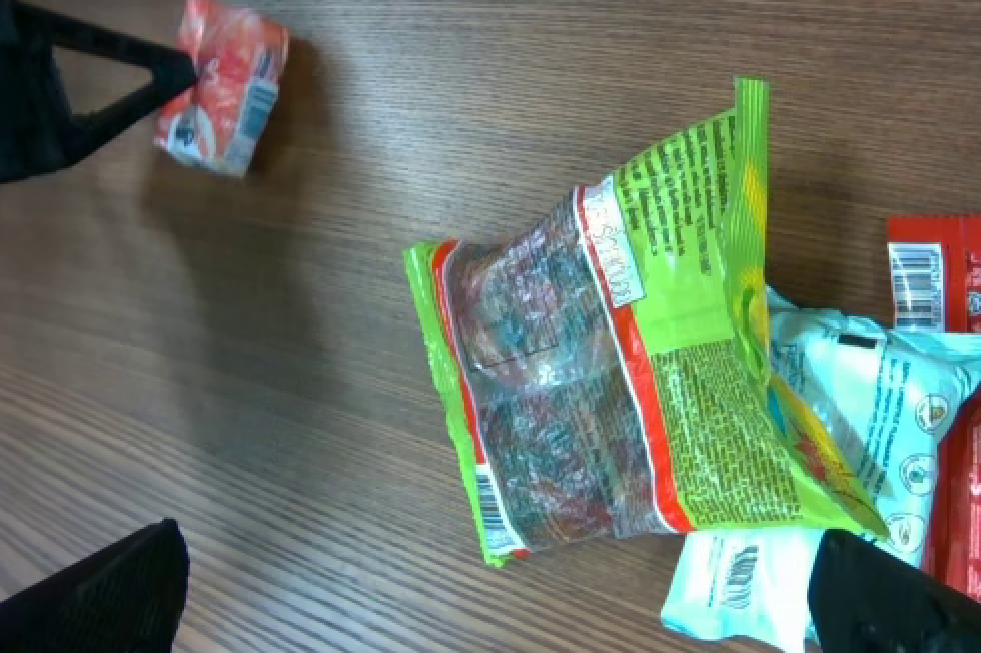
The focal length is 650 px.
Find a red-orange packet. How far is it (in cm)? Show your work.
Position in the image: (213, 121)
Endpoints: (203, 166), (241, 11)
Apparent size = √((241 − 203)² + (166 − 11)²) = 160 px
True size ≈ 7.4 cm
Depth = focal length × true size / apparent size = 650 × 7.4 / 160 = 30.1 cm
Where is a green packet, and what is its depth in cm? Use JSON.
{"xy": [631, 429], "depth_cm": 22.0}
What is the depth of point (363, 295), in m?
0.303
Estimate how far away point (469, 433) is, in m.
0.261
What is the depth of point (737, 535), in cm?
22.3
